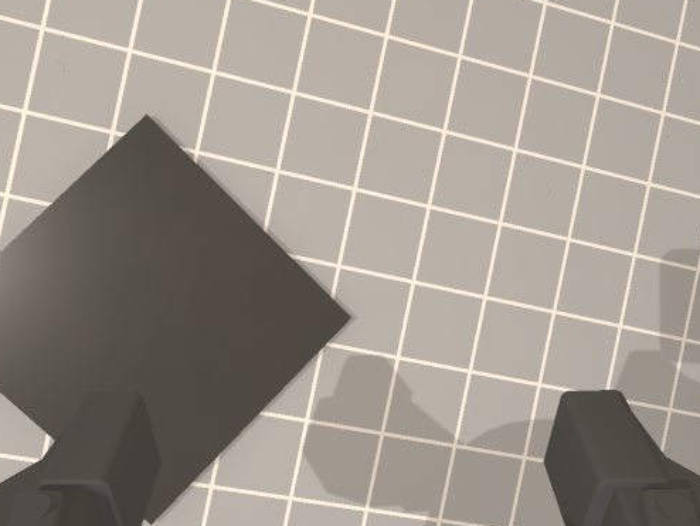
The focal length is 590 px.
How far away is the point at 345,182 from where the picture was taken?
7.25 inches

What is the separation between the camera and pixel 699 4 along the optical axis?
205 mm

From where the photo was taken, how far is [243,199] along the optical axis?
17.9cm

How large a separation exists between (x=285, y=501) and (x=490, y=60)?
0.507 ft

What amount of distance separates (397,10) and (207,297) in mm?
107

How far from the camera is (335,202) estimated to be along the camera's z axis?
184 millimetres

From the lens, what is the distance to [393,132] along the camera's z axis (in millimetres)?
187

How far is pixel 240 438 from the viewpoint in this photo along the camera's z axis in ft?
0.584

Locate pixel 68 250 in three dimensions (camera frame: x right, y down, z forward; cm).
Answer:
(-8.1, -0.4, 16.8)

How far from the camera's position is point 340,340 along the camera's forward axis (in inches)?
7.23

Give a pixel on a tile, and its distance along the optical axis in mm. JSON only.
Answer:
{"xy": [143, 308], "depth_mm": 171}

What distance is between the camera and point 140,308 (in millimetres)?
171

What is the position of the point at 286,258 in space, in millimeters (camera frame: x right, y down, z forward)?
(-19, -1, 178)

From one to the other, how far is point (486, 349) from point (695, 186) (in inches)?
3.65

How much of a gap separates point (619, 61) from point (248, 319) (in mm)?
149
